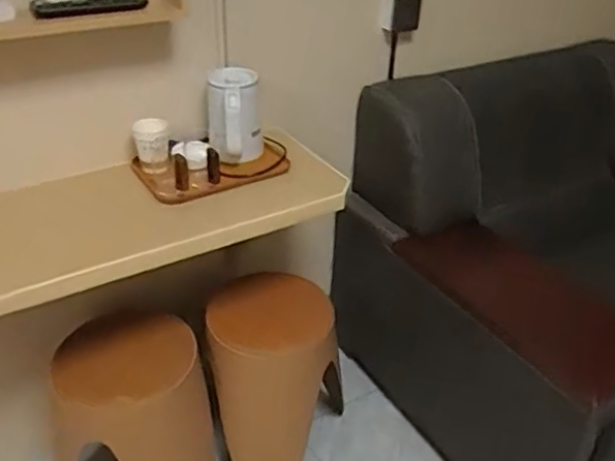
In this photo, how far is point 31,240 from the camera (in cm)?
121.7

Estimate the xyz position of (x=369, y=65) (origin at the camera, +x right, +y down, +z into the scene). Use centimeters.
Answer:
(16.7, -44.3, 164.8)

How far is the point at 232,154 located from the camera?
1.298m

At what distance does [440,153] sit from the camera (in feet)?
4.889

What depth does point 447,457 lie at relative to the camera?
5.151 ft

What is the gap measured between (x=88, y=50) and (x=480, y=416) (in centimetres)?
115.4

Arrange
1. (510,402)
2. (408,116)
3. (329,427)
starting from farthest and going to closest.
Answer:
(329,427)
(408,116)
(510,402)

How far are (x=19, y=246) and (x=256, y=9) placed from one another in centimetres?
95.5

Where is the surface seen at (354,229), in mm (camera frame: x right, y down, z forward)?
(121, -2, 1619)

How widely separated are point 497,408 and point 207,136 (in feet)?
2.824

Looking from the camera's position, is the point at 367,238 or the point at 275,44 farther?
the point at 275,44

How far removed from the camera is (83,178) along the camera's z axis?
124.8 centimetres

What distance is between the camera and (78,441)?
1297 millimetres

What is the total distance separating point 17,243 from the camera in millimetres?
1212

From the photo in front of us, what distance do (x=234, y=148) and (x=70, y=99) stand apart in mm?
339

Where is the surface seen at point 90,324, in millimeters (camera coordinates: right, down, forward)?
(-475, 204, 1359)

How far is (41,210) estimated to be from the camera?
4.019 feet

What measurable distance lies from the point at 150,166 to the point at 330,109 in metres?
0.718

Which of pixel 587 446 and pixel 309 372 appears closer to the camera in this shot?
pixel 587 446

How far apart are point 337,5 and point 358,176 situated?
0.458 m

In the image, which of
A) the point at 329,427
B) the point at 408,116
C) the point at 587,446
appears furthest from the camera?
the point at 329,427

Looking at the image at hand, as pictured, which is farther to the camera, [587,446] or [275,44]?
[275,44]

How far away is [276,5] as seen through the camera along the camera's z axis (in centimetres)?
171.2
